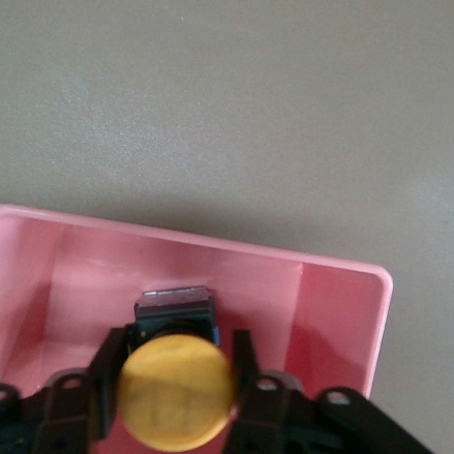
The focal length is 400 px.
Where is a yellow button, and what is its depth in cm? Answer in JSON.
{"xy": [176, 389], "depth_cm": 12.9}
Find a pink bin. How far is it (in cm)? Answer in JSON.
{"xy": [60, 277], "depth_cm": 19.9}
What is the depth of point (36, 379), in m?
0.199
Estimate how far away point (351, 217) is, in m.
0.214
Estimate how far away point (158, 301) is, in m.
0.185
